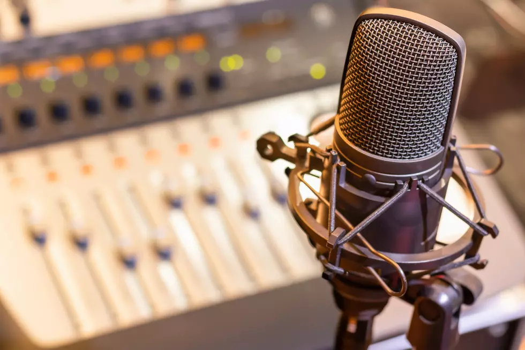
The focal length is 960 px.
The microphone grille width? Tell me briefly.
About 0.047 m, judging by the image.

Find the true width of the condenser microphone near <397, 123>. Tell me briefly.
That'd be about 0.052 m.

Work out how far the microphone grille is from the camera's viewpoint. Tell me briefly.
It's 0.414 m away.

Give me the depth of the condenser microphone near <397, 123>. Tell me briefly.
About 0.422 m from the camera.

